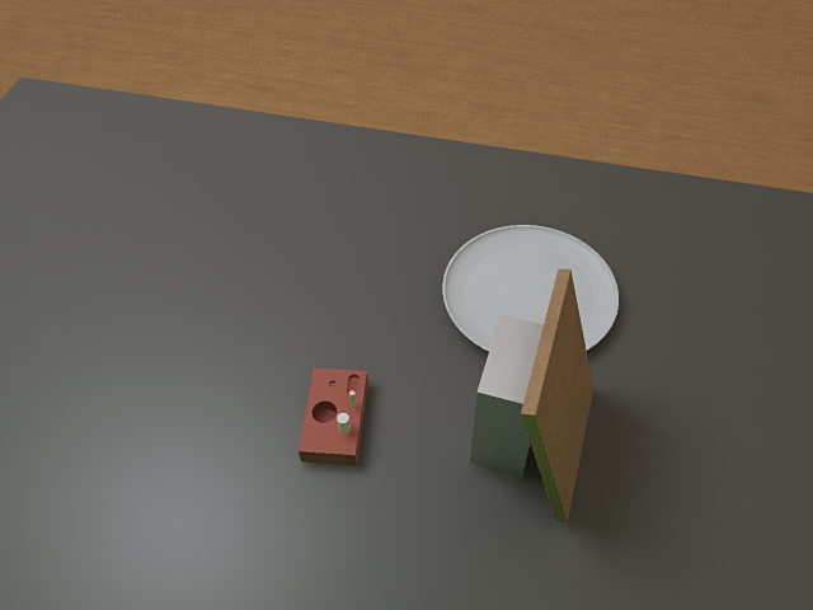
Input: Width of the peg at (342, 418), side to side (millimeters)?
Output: 13
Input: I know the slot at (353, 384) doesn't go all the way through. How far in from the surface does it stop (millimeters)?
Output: 6
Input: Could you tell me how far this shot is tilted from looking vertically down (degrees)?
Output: 37
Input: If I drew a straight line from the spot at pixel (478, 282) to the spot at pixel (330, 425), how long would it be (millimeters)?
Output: 280
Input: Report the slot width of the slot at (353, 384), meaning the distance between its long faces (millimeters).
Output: 13
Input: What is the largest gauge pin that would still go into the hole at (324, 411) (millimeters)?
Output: 28
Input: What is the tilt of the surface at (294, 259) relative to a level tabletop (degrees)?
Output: 0
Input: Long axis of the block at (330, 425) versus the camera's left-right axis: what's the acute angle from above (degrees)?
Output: 85
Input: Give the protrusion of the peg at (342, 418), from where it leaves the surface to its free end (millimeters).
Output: 25
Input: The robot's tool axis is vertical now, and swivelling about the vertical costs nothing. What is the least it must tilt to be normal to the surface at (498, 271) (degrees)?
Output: 0
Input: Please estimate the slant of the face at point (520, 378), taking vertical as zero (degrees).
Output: 90
